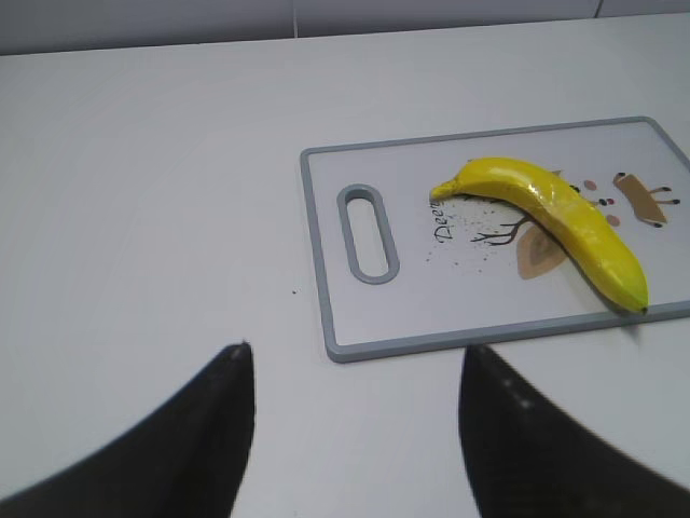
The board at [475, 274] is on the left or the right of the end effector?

right

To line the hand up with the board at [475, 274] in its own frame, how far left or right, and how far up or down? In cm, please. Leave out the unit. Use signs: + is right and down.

(10, 9)

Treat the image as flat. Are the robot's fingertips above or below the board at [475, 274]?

below

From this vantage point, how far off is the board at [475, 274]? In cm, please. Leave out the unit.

41

